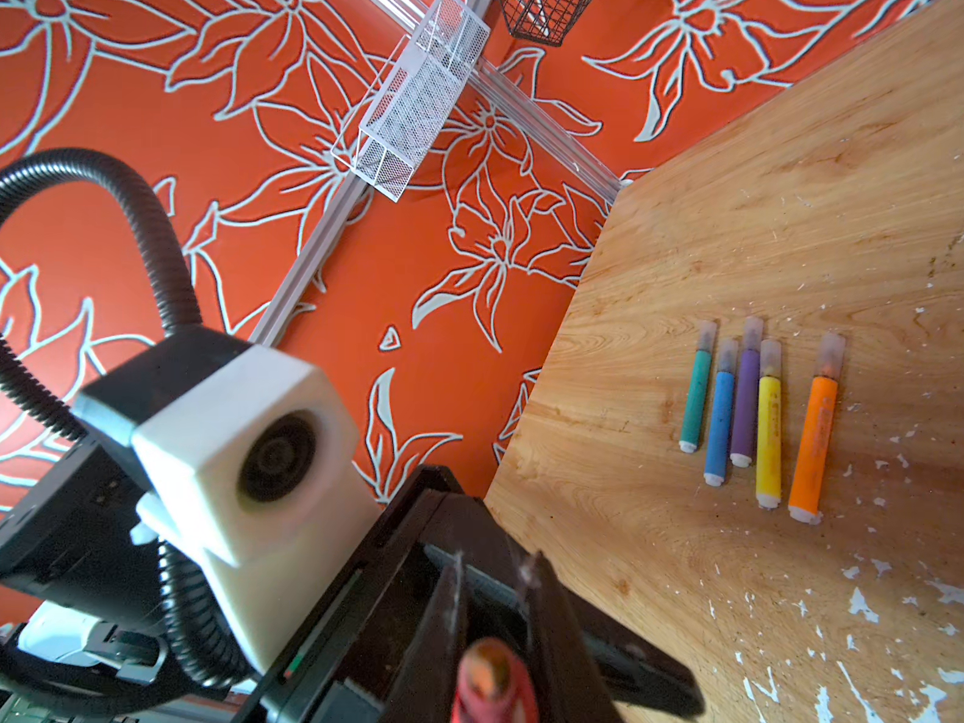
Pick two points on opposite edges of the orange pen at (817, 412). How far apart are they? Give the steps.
Physical size ≈ 13.6 cm
Edges: (803, 521), (829, 332)
Size in pixels = √((829 − 803)² + (521 − 332)²) = 191 px
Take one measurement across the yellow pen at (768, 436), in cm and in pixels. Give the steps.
Physical size ≈ 13.6 cm
Edges: (768, 339), (768, 508)
Size in pixels = 508 − 339 = 169 px
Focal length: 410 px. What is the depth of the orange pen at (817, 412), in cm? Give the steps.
Depth = focal length × physical size / size in pixels = 410 × 13.6 / 191 = 29.2 cm
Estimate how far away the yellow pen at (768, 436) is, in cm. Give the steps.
Depth = focal length × physical size / size in pixels = 410 × 13.6 / 169 = 33.0 cm
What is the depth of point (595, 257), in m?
0.781
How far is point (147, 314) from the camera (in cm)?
56.9
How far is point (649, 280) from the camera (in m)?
0.583
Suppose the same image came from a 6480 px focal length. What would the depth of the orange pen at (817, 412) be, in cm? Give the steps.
Depth = focal length × physical size / size in pixels = 6480 × 13.6 / 191 = 461.4 cm
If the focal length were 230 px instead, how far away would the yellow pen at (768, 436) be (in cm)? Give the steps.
Depth = focal length × physical size / size in pixels = 230 × 13.6 / 169 = 18.5 cm
